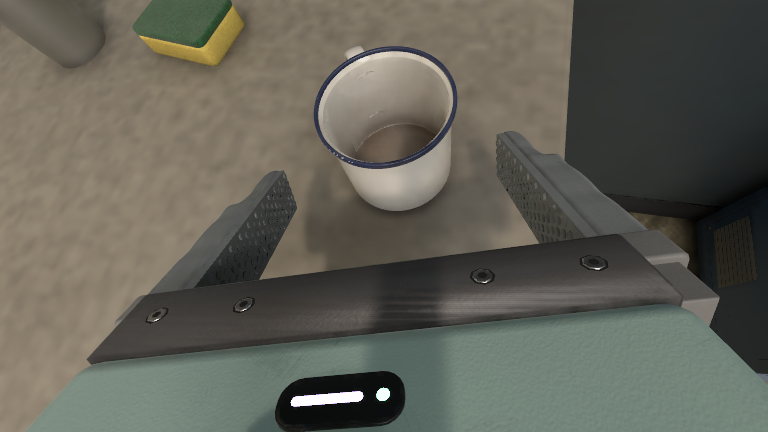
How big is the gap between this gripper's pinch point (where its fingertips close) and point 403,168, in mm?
23

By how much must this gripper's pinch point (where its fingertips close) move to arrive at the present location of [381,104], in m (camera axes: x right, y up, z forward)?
(-0.005, 0.064, 0.085)

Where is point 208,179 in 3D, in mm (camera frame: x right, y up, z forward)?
(-158, 33, 311)

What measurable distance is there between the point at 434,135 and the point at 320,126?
0.353ft

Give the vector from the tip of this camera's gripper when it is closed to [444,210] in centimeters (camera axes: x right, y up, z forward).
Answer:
(4.3, -1.9, 7.8)

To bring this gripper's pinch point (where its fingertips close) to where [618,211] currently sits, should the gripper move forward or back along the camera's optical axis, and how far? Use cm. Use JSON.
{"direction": "back", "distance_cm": 8.9}

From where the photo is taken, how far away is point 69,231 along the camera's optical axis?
12.48 inches

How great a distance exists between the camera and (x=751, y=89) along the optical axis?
0.597m

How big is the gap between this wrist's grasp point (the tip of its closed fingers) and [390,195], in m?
0.055

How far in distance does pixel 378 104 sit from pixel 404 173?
85mm

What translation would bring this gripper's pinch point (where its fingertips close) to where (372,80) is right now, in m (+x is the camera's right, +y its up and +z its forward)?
(-0.011, 0.073, 0.060)

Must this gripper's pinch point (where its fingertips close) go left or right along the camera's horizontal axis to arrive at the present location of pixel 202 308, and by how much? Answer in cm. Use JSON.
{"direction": "left", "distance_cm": 4.3}

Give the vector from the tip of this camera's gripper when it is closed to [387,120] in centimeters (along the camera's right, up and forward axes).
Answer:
(0.0, 5.7, 10.4)

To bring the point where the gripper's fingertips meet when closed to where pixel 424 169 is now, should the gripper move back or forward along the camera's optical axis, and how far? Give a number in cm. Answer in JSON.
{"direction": "forward", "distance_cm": 3.3}

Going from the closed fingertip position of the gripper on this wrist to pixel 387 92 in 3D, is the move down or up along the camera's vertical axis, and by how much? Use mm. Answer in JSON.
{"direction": "up", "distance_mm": 70}

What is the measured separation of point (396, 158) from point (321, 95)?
85mm

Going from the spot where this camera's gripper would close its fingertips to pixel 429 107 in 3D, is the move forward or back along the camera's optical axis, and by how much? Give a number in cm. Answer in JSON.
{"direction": "forward", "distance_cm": 7.3}

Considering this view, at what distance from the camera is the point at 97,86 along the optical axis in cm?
38.3

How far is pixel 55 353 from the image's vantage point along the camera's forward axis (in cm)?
27.5

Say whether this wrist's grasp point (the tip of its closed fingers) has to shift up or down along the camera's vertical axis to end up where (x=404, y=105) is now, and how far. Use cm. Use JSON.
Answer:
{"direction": "up", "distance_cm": 6.4}
